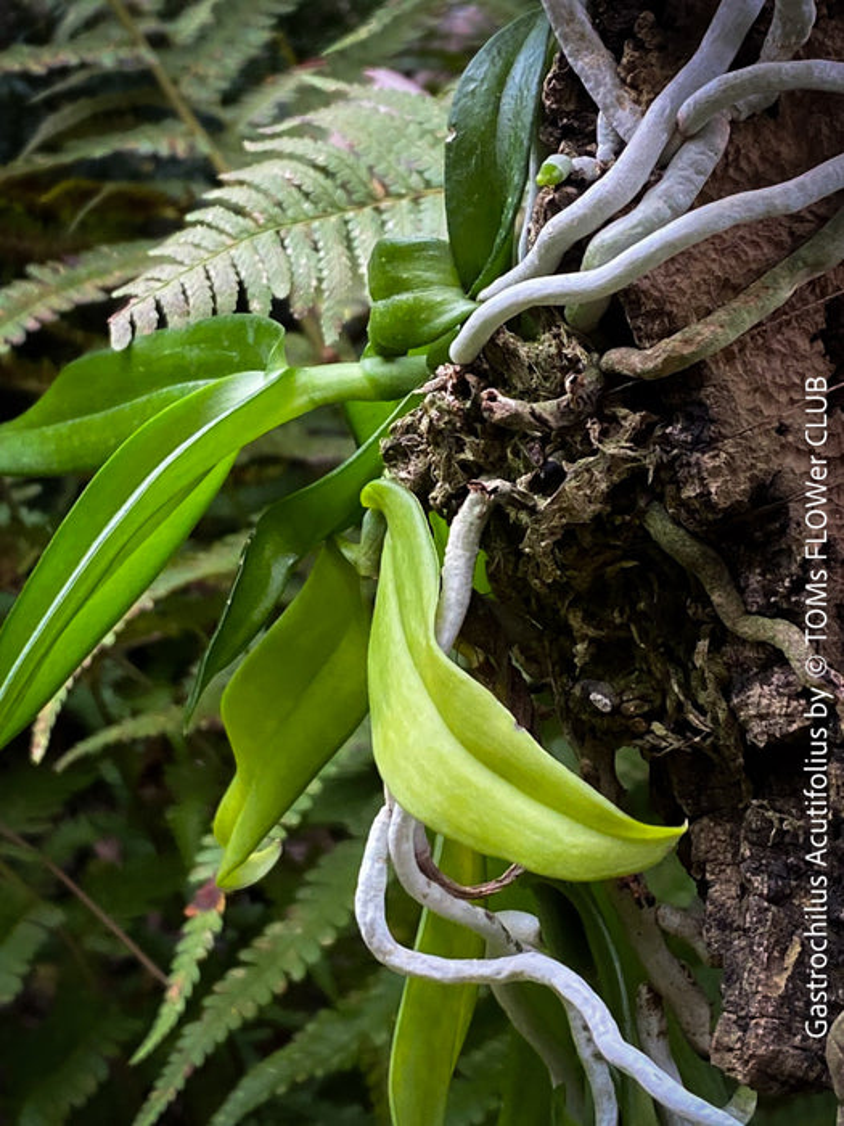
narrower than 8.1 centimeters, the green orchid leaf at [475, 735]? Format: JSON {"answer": true}
